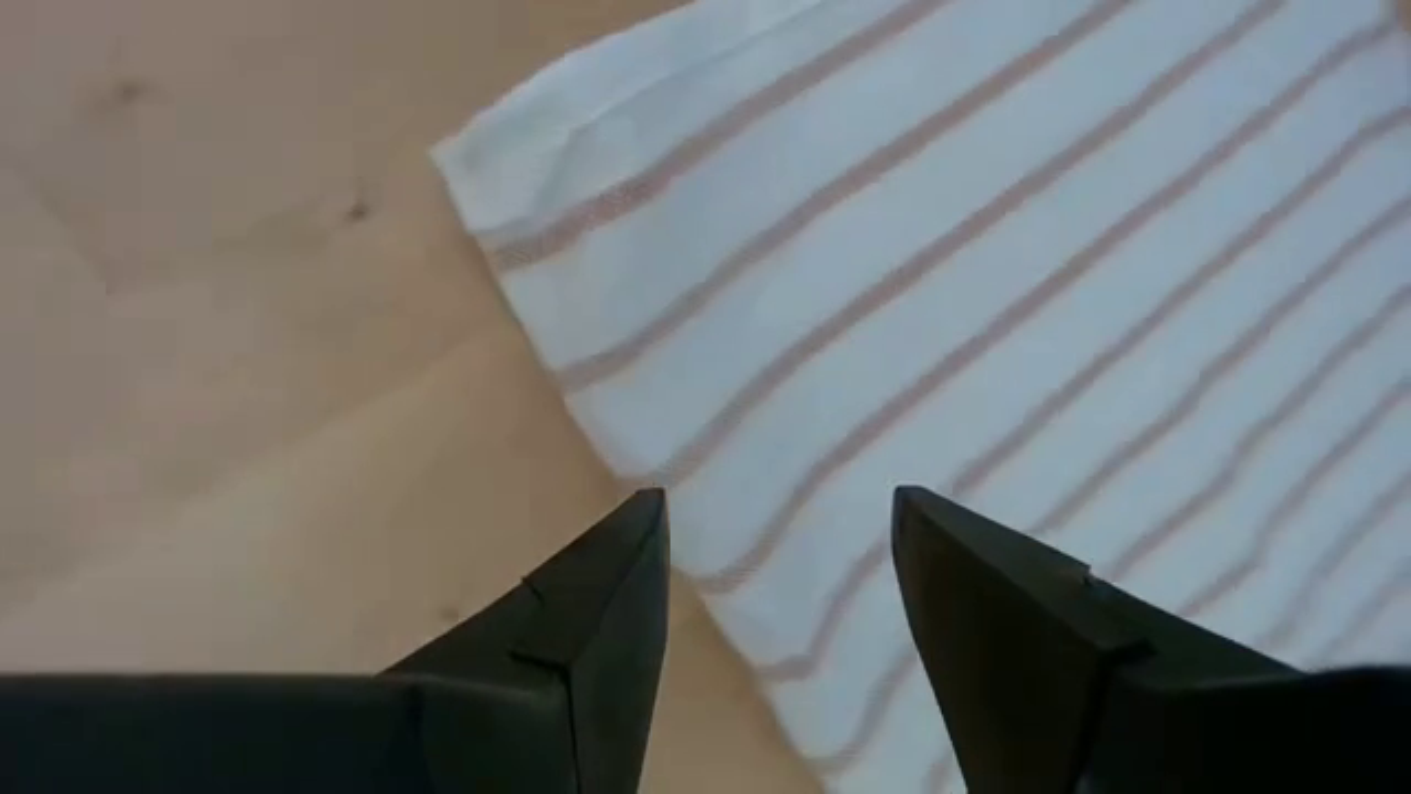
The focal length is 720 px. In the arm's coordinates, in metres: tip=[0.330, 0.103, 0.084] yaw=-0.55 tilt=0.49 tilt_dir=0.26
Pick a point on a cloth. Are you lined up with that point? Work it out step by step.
Cloth: pixel (962, 245)
Where the gripper would land: (638, 476)
Error right in the picture ≈ 0.100 m
Error up in the picture ≈ 0.068 m
Picture right, in the arm's axes = (cos(yaw), sin(yaw)) = (cos(-0.55), sin(-0.55)) = (0.853, -0.523)
Picture up, in the arm's axes = (-sin(yaw), cos(yaw)) = (0.523, 0.853)
Move = error right * picture right + error up * picture up = 0.100 * (0.853, -0.523) + 0.068 * (0.523, 0.853) = (0.121, 0.006) m
New position = tip + move = (0.330, 0.103) + (0.121, 0.006) = (0.451, 0.109) m
Distance to move = sqrt(0.121^2 + 0.006^2) = 0.121 m
Lined up (within 0.02 m)? 0.121 >= 0.02, so no
